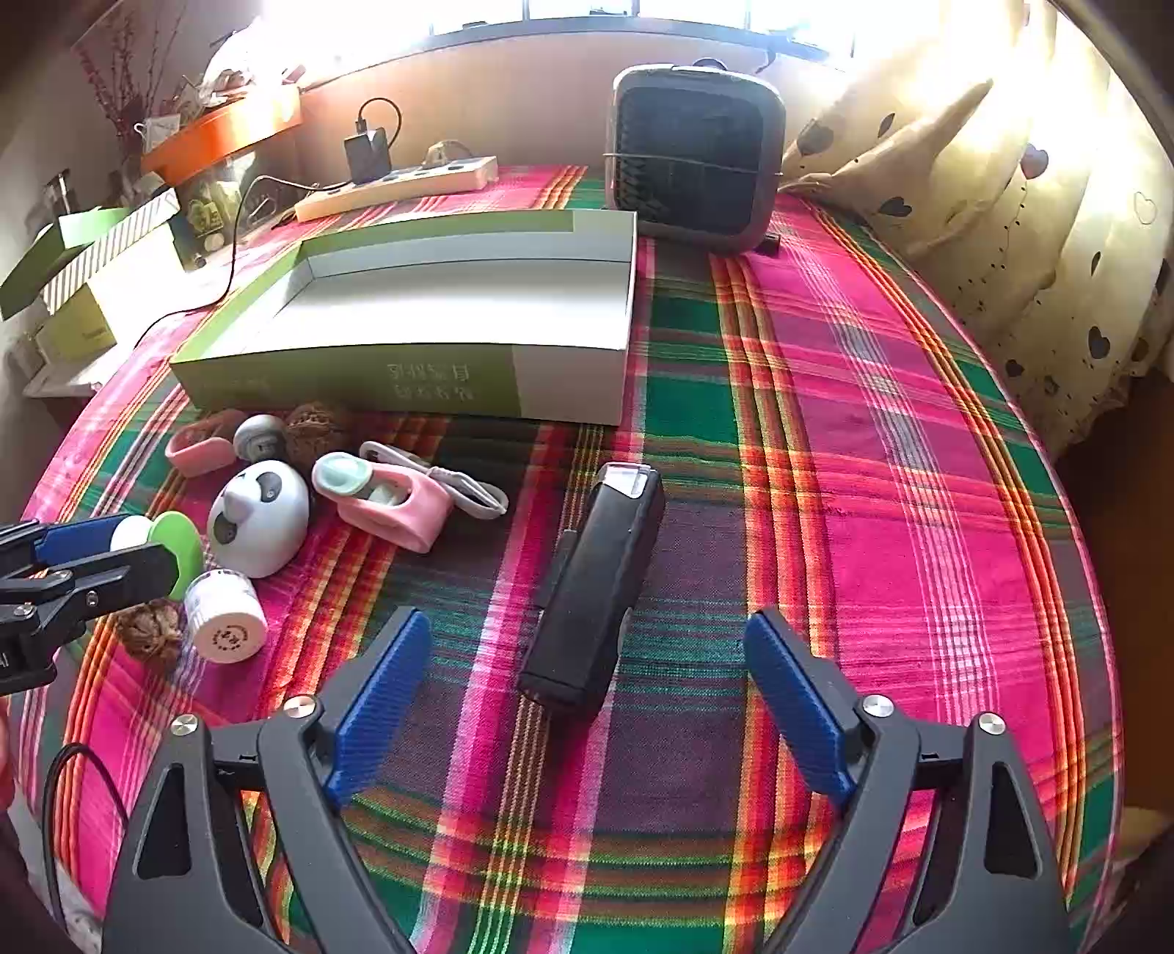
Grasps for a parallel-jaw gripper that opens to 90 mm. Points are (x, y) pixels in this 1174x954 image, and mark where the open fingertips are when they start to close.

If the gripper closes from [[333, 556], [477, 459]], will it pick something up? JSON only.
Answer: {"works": true}

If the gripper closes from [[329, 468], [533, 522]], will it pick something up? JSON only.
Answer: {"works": false, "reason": "blocked"}

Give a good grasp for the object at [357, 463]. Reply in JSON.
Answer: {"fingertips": [[376, 572], [440, 448]]}

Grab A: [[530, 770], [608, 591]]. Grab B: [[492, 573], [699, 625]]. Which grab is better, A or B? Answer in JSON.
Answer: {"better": "B", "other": "finger_hits_object"}

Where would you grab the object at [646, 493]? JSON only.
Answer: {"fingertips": [[514, 574], [674, 625]]}

